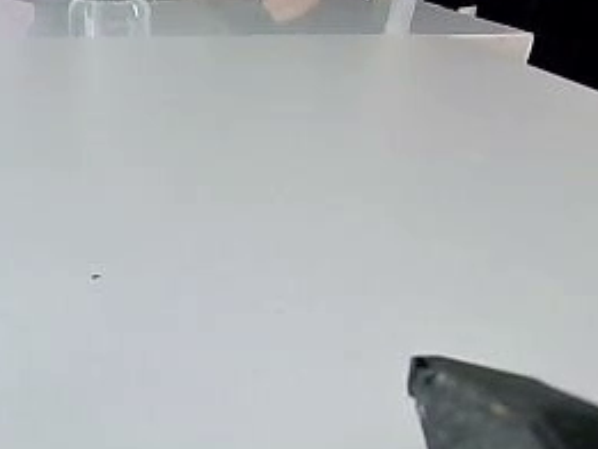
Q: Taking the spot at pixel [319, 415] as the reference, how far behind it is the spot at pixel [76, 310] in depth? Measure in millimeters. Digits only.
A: 26
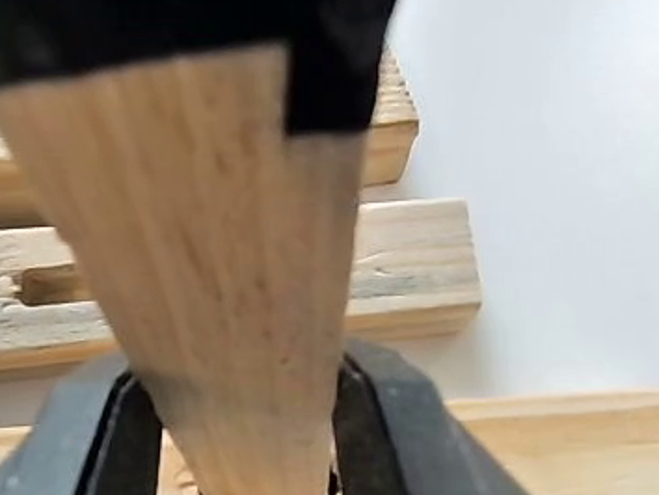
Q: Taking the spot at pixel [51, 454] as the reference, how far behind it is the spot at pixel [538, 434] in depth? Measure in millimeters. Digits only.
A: 64
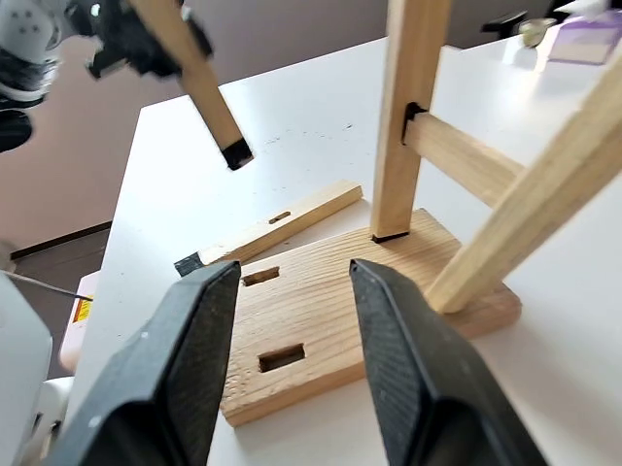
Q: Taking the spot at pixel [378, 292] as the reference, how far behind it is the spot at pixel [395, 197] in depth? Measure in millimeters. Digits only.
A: 177
